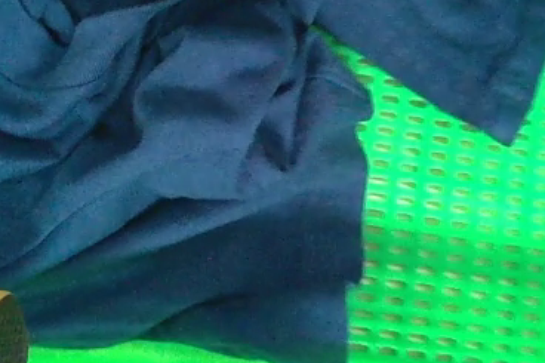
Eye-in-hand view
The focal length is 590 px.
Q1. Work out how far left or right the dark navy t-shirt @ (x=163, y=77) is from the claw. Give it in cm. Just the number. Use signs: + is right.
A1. -4.2

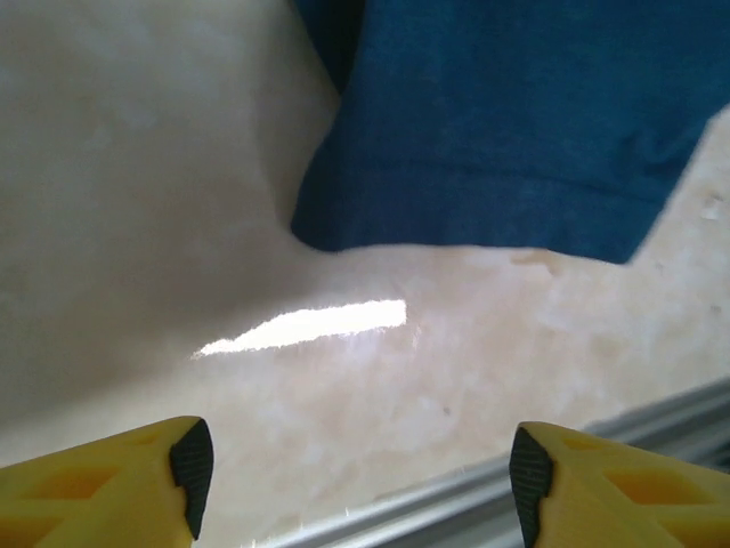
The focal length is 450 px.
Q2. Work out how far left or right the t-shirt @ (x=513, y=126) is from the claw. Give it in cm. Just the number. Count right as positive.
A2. 4.5

